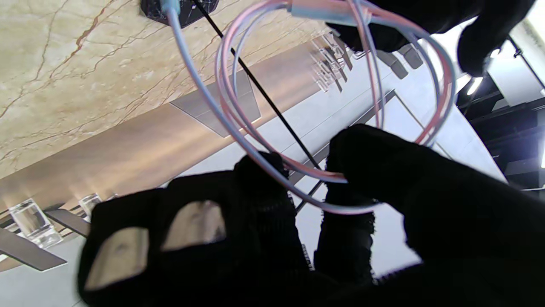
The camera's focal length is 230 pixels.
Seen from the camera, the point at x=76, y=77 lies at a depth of 258mm.
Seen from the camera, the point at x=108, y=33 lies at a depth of 234mm.
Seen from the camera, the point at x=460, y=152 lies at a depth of 1035mm.
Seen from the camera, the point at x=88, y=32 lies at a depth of 219mm.
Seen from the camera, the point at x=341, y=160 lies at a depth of 88mm.
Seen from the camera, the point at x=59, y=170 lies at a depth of 400mm.
